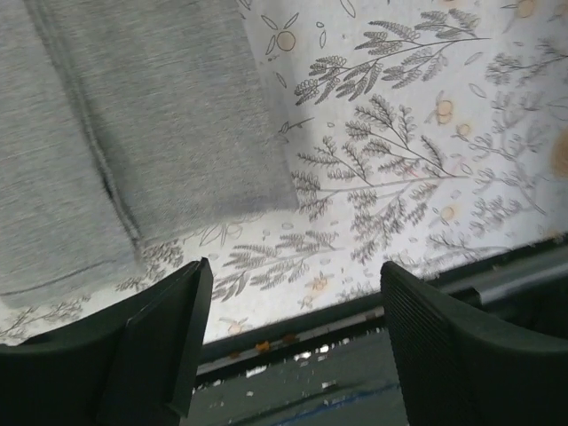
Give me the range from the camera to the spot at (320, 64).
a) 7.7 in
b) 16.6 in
a
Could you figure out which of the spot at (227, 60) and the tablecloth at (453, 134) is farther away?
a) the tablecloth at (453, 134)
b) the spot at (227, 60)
a
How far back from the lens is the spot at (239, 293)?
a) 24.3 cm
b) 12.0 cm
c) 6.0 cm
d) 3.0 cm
a
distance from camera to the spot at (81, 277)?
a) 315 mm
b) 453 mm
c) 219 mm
c
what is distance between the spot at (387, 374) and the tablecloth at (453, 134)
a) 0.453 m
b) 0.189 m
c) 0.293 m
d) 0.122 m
b
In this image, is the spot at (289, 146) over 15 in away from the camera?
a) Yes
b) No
b
